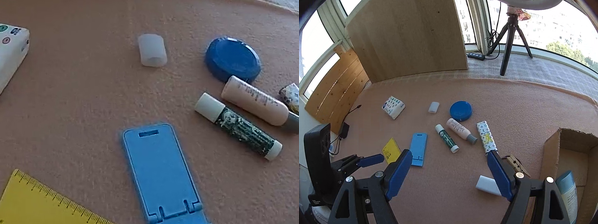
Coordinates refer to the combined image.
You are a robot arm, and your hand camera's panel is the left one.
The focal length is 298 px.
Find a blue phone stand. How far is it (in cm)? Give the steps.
Position in the image: (164, 183)
Edge pixels: (135, 190), (190, 172)
Apparent size = √((190 - 135)² + (190 - 172)²) = 58 px
Real size ≈ 3.7 cm
Depth = focal length × real size / apparent size = 298 × 3.7 / 58 = 19.0 cm
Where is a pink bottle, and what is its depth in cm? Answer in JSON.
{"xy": [260, 104], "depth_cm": 22.4}
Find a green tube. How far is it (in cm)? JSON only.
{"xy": [238, 126], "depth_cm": 21.1}
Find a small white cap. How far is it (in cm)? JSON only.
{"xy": [152, 50], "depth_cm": 22.4}
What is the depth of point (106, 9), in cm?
24.7
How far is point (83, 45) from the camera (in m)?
0.220
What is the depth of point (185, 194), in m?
0.186
